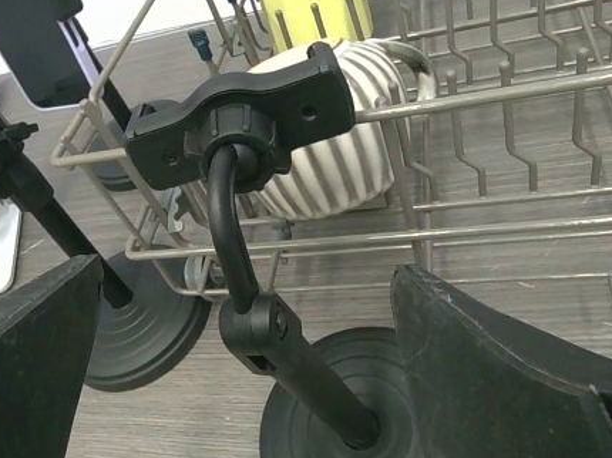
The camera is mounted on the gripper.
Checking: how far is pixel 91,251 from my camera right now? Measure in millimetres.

It's about 334 mm away.

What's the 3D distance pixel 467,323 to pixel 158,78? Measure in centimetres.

approx 55.7 cm

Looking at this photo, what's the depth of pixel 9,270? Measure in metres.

Looks like 0.446 m.

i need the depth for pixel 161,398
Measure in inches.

Depth: 13.3 in.

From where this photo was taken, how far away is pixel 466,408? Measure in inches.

About 4.0 in from the camera.

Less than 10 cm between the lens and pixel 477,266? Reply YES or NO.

NO.

